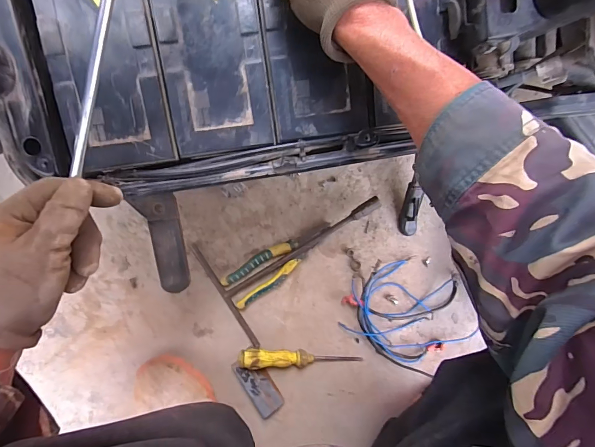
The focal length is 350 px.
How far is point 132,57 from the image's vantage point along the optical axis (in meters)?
0.328

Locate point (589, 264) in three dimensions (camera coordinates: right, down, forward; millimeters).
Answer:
(183, 25, 221)

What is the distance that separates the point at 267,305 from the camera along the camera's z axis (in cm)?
58.0

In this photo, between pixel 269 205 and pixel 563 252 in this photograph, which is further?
pixel 269 205

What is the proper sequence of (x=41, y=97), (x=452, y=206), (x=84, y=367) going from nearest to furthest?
(x=452, y=206) < (x=41, y=97) < (x=84, y=367)

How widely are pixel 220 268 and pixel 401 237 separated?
0.307 m

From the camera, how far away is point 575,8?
0.290 meters

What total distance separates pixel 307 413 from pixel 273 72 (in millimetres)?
526

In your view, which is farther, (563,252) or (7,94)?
(7,94)

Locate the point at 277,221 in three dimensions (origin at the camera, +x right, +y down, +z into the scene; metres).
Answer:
(-0.034, -0.003, 0.578)

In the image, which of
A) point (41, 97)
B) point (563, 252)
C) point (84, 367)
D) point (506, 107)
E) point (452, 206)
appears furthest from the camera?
point (84, 367)

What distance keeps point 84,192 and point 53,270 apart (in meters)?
0.063

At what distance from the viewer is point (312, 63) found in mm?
350

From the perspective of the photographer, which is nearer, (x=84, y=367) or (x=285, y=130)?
(x=285, y=130)

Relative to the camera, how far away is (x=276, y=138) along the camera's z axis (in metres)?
0.365

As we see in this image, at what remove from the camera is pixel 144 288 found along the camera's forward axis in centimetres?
55.4

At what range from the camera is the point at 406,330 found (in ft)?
2.015

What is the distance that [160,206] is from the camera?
1.350 feet

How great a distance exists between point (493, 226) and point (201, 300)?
0.445 meters

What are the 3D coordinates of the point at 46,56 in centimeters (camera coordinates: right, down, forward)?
(-22.6, -15.0, 31.7)

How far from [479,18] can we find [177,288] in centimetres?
43.3

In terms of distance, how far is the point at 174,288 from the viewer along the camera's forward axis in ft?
1.422

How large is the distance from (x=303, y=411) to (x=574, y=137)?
565mm
